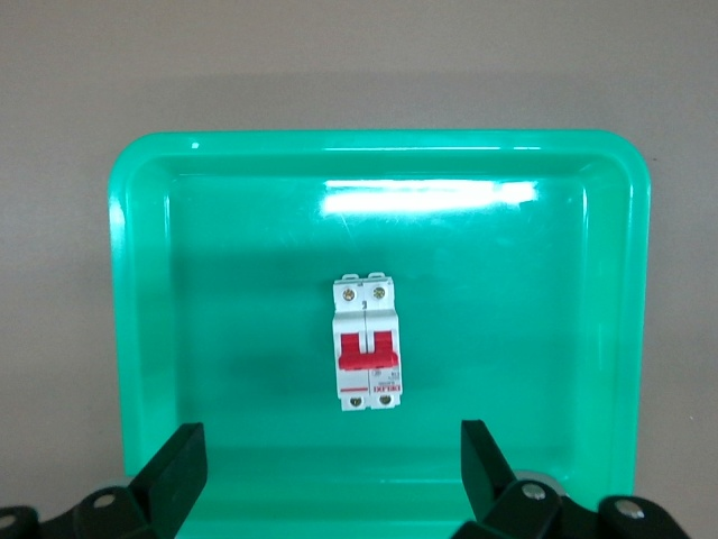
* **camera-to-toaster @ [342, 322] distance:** not found
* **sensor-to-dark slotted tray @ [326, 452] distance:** no dark slotted tray visible
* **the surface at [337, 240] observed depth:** 29cm
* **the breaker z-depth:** 23cm
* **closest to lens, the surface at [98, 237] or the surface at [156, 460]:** the surface at [156, 460]
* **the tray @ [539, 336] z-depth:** 30cm
